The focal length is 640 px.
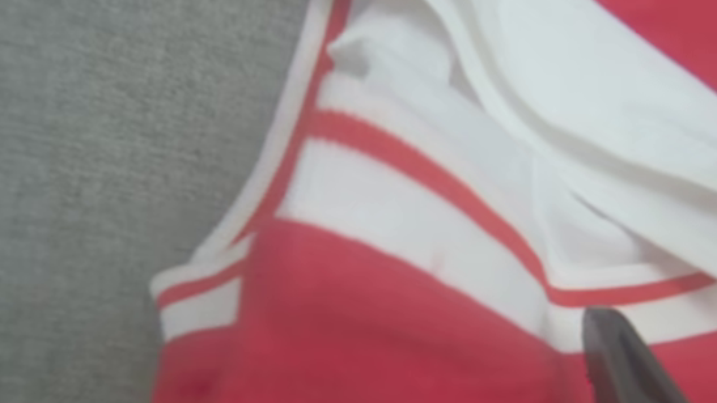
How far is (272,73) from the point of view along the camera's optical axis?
0.127m

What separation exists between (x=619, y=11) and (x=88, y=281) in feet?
0.396

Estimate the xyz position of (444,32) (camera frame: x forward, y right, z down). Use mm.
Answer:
(120, 16, -31)

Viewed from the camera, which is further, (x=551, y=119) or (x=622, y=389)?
(x=551, y=119)

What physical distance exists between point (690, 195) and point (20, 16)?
124 millimetres

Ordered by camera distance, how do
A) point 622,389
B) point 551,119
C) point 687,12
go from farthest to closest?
point 687,12 → point 551,119 → point 622,389

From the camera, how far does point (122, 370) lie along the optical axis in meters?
0.116

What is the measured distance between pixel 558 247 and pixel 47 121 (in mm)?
91

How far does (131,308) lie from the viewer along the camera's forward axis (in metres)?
0.117

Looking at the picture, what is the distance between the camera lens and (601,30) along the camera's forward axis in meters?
0.125

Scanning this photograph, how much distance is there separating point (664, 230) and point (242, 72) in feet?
0.281

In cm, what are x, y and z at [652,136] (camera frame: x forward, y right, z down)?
(12.0, 5.7, -1.3)

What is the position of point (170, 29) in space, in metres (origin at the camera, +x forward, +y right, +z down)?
(0.123, -0.033, -0.030)

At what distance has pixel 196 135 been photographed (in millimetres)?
121

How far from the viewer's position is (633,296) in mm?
121

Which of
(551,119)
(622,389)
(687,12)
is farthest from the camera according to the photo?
(687,12)

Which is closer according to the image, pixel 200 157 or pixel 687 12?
pixel 200 157

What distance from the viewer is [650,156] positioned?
0.118 m

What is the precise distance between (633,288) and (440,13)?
64 millimetres

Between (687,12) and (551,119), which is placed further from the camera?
(687,12)

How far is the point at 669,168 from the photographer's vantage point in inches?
4.64

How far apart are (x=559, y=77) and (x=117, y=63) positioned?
7.8cm

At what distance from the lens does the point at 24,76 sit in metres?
0.117
